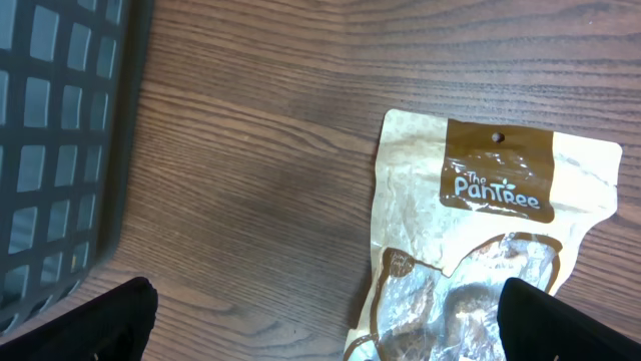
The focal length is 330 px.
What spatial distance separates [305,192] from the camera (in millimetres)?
254

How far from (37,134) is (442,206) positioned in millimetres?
242

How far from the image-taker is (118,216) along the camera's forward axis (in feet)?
0.91

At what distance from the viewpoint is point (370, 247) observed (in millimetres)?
249

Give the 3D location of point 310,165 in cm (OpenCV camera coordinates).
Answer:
(-0.9, -1.2, 25.2)

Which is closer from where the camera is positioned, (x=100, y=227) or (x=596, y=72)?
(x=596, y=72)

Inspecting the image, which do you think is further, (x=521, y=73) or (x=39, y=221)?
(x=521, y=73)

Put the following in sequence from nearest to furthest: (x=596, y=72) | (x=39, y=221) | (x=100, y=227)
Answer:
(x=39, y=221) → (x=596, y=72) → (x=100, y=227)

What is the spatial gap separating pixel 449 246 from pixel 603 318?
12.3cm

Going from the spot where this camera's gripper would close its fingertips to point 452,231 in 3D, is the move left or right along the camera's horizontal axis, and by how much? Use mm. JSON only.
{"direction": "right", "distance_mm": 86}

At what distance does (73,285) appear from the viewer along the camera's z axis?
0.24 m

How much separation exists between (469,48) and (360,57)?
76 mm

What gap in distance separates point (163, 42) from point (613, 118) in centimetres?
33.6

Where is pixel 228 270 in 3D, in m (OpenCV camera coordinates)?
(-0.078, 0.074, 0.271)

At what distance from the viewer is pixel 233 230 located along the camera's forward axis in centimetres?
26.8

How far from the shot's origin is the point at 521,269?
0.687 ft

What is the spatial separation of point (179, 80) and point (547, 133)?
10.96 inches

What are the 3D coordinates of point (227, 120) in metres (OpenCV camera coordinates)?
(-0.076, -0.049, 0.261)

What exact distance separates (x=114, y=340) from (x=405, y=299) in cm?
19.1

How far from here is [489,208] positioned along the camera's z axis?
0.678 ft

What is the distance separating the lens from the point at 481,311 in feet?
0.70

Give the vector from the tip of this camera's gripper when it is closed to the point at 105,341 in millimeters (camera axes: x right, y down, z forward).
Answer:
(-51, 5, -18)

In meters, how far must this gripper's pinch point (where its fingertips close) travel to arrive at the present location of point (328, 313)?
0.18

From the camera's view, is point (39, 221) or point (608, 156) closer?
point (39, 221)

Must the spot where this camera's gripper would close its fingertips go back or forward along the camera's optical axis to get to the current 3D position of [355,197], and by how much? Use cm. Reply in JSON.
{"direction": "forward", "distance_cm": 15.3}

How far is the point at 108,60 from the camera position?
21.8 centimetres

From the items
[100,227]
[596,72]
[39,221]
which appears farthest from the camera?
[100,227]
